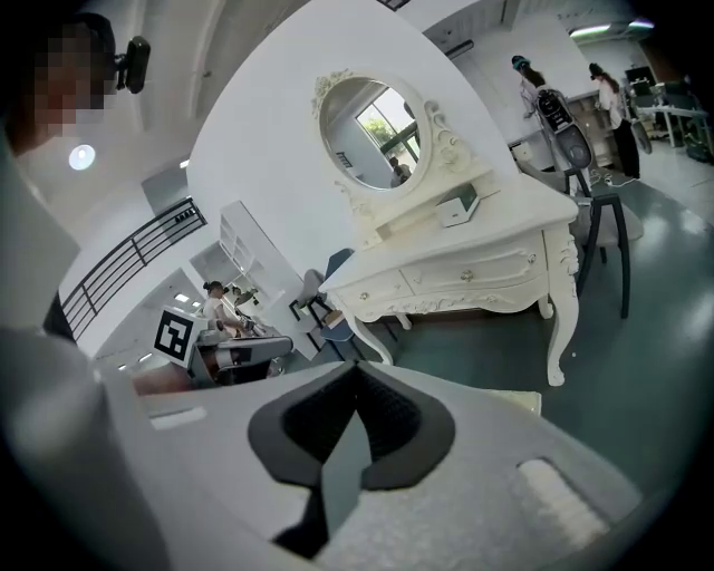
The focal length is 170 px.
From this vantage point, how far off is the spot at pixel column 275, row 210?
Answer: Around 54.2 inches
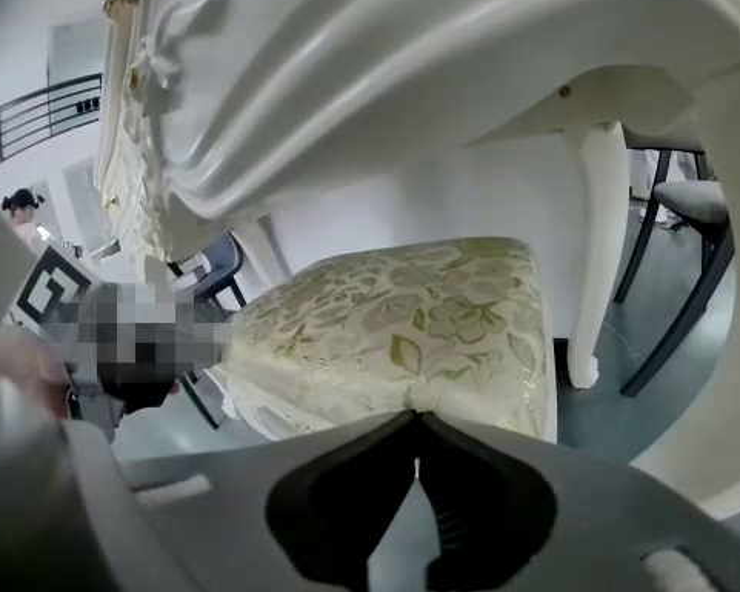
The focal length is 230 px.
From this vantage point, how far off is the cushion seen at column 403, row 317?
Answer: Around 5.4 inches
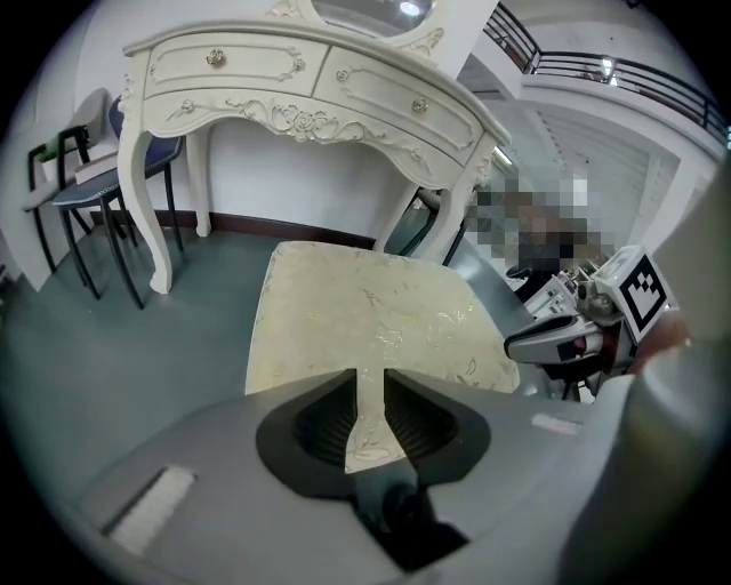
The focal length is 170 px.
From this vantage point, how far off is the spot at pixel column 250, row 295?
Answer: Around 23.1 inches
